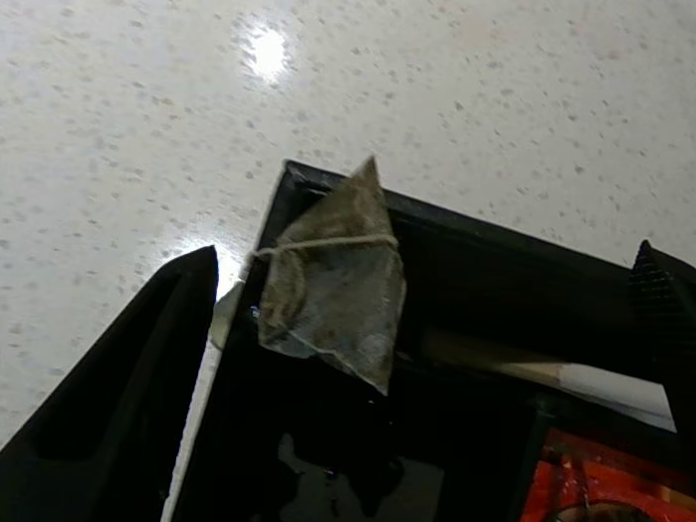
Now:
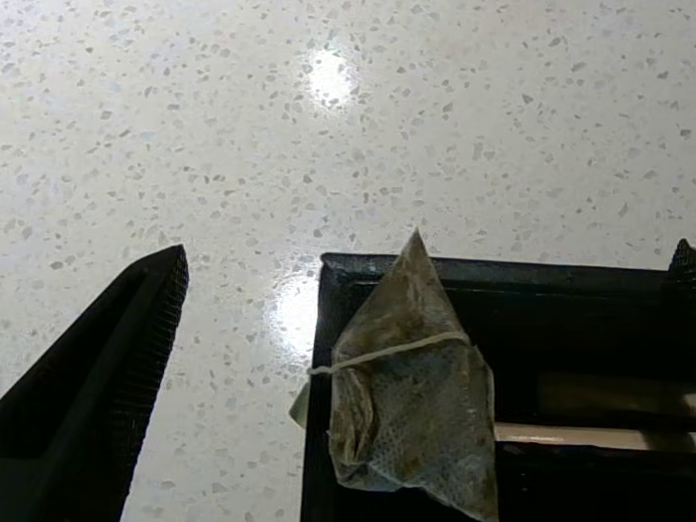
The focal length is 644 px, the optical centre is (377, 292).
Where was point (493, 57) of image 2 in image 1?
[438, 62]
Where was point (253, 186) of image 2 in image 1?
[198, 117]
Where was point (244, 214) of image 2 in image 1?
[184, 141]
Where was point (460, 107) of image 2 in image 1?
[400, 97]
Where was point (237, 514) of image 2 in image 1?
hidden
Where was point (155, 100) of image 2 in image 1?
[120, 12]
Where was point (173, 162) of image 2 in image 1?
[125, 75]
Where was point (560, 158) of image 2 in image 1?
[474, 164]
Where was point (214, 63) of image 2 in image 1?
out of view
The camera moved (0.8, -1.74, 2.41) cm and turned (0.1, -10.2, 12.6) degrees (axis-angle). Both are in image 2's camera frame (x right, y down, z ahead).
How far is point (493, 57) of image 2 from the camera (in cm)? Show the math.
In image 1: (438, 62)
Lens distortion: small
With the camera's turn undone = (438, 62) rotated by (-0.1, 10.2, -12.6) degrees = (502, 37)
Disparity in y = 37 - 57 = -20 px
Pixels from centre = 37 - 292 = -255 px
Depth = (focal length * move down - pixels from centre * move ahead) / disparity = (644 * (-1.74) - (-255) * 2.41) / (-20) = (-1120.56 - (-614.55)) / (-20) = -506.01 / (-20) = 25.3 cm
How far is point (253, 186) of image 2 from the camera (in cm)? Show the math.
In image 1: (198, 117)
Lens distortion: small
With the camera's turn undone = (198, 117) rotated by (-0.1, 10.2, -12.6) degrees = (284, 154)
Disparity in y = 154 - 186 = -32 px
Pixels from centre = 154 - 292 = -138 px
Depth = (focal length * move down - pixels from centre * move ahead) / disparity = (644 * (-1.74) - (-138) * 2.41) / (-32) = (-1120.56 - (-332.58)) / (-32) = -787.98 / (-32) = 24.6 cm
